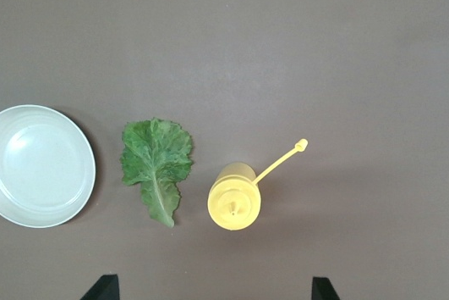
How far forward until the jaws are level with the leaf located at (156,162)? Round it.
36 centimetres
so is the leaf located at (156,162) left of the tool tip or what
yes
